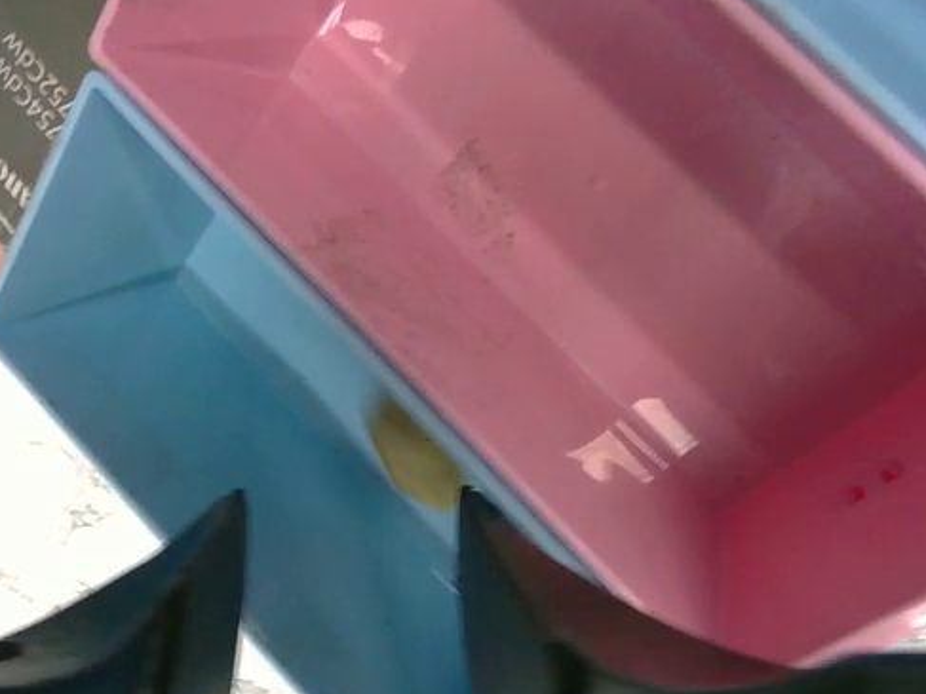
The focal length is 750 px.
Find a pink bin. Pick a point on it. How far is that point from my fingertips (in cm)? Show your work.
Where the fingertips would meet: pixel (352, 506), depth ≈ 14.9 cm
Pink bin: pixel (651, 259), depth ≈ 17.5 cm
Ahead = object depth - fingertip depth = 17.5 - 14.9 = 2.6 cm
Right of the fingertips ≈ 7.0 cm
Down from the fingertips ≈ -5.5 cm
Total distance = √(ahead² + right² + down²) = √(2.6² + 7.0² + (-5.5)²) = 9.3 cm
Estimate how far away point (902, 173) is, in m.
0.095
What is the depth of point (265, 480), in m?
0.197
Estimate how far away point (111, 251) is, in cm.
19.1
